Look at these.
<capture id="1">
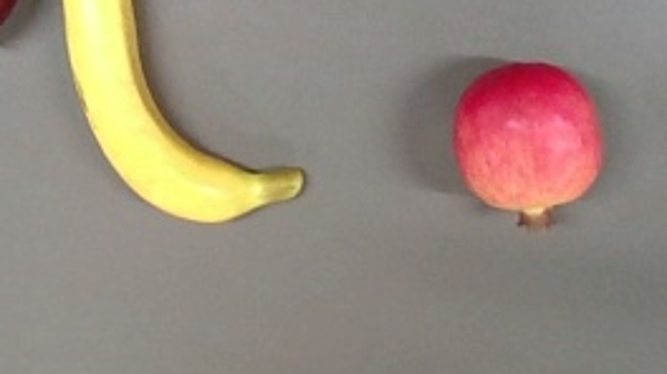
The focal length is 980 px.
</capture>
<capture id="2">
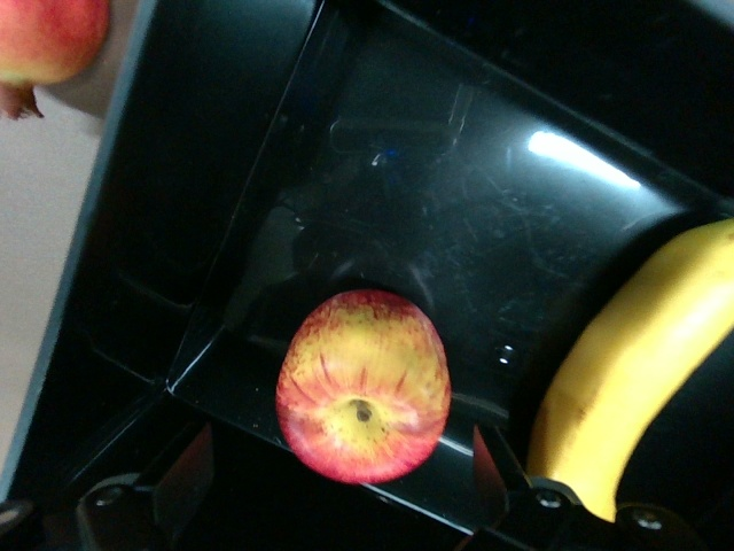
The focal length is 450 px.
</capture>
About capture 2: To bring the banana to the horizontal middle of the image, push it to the left.
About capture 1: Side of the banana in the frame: left.
